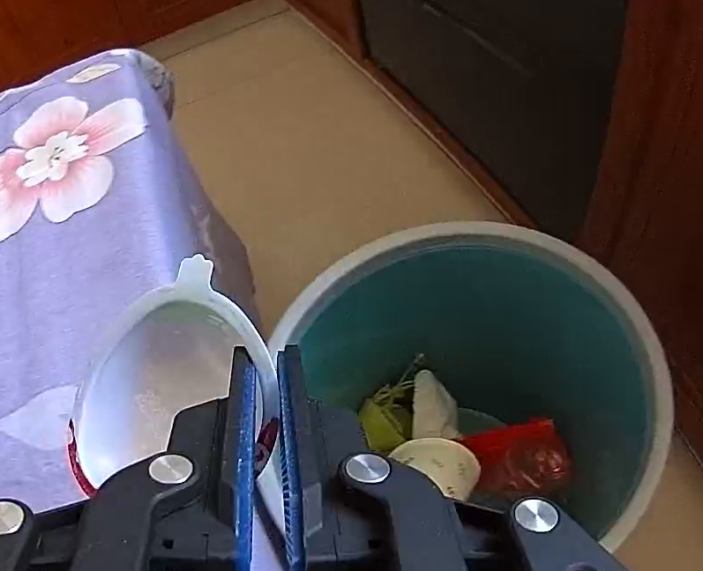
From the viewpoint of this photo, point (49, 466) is 22cm away.
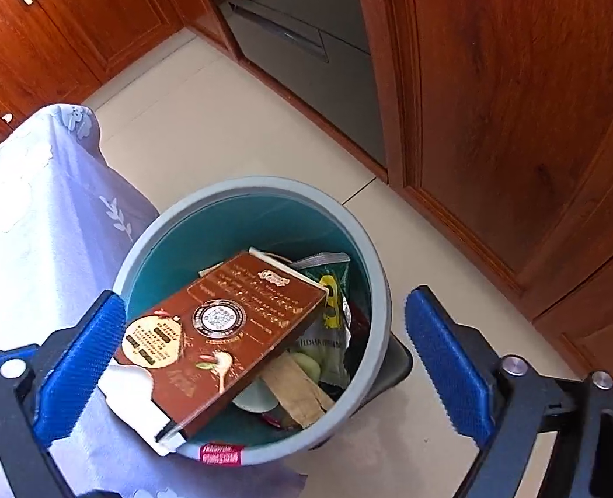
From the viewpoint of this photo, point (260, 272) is 33cm away.
